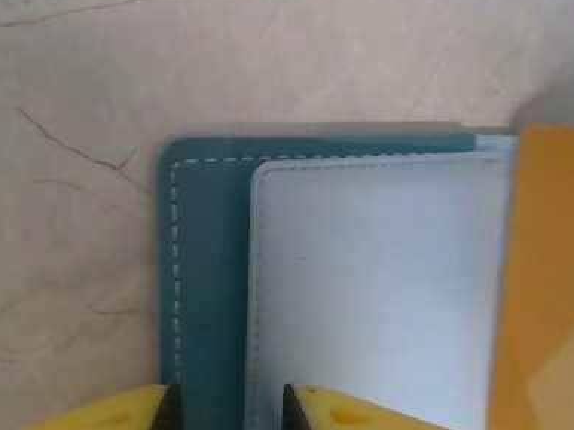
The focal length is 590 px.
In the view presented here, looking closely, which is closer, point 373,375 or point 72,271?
point 72,271

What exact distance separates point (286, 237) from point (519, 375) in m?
0.057

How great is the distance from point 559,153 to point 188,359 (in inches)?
2.95

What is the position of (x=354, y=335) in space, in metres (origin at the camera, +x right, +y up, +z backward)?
(0.012, -0.022, -0.107)

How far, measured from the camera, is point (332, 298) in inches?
4.08

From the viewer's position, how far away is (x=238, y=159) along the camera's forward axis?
0.303ft

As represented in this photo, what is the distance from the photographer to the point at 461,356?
0.388 feet

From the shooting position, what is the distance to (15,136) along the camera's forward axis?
0.078 meters

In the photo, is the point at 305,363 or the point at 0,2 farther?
the point at 305,363

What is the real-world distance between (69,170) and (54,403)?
3.6 centimetres

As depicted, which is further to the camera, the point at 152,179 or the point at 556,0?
the point at 556,0

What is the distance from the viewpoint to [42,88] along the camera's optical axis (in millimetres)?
78

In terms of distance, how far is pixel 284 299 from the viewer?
0.328 feet

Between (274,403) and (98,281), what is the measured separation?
1.50 inches

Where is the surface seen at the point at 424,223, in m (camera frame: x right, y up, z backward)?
(0.025, -0.002, -0.109)

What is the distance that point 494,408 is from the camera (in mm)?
123

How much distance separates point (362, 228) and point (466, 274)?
2.5cm

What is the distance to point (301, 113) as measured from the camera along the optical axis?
0.315 feet

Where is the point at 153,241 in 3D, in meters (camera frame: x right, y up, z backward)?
(-0.021, -0.004, -0.089)

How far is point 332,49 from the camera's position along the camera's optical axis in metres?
0.096
